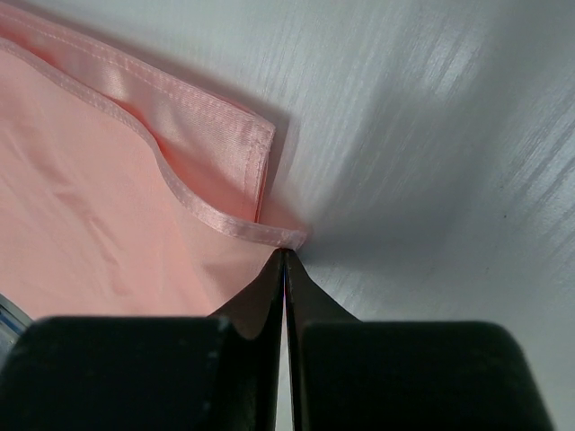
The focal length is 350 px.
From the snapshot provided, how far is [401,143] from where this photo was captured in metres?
0.114

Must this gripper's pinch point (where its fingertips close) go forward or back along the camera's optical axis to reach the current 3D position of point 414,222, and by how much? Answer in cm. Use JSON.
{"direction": "back", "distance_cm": 2.7}

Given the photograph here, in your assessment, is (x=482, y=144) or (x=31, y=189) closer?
(x=482, y=144)

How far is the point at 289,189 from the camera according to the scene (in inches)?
5.57

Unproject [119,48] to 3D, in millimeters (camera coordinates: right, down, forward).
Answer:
(-74, -74, 153)

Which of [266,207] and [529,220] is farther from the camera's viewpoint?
[266,207]

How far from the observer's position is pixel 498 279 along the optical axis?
0.117 meters

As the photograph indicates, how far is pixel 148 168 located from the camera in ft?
0.565

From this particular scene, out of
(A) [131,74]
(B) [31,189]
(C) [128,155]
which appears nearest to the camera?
(A) [131,74]

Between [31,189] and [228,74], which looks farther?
[31,189]

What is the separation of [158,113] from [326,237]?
92 mm

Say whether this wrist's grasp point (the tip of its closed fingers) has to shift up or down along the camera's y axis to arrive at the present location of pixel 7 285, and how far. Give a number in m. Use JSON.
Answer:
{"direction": "down", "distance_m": 0.043}

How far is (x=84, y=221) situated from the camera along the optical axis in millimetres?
213

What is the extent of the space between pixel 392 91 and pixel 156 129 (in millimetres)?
105

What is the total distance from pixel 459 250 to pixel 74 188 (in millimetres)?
206

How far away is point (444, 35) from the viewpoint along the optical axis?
0.097 metres

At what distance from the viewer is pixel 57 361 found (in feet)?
0.102

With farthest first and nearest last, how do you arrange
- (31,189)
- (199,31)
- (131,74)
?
(31,189), (131,74), (199,31)

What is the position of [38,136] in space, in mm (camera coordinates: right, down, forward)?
(-146, -46, 203)

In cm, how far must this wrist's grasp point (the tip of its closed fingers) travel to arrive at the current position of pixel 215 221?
3.4

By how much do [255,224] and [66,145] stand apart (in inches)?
5.06

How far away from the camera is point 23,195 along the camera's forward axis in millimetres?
230

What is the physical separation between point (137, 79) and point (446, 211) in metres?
0.139

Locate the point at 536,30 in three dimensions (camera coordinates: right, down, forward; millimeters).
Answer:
(62, -46, 87)

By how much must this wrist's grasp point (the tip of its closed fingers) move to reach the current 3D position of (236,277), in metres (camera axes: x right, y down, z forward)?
(-0.022, 0.011, 0.016)

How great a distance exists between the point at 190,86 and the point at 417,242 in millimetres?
107

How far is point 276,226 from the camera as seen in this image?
147 millimetres
